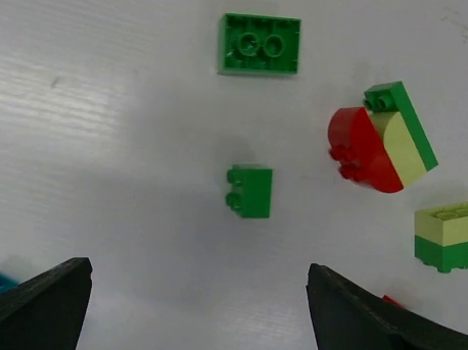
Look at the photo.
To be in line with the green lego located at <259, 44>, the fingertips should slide 0.033 m to the right.
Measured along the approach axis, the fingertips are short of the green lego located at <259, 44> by 0.156 m.
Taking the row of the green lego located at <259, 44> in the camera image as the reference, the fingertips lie below it.
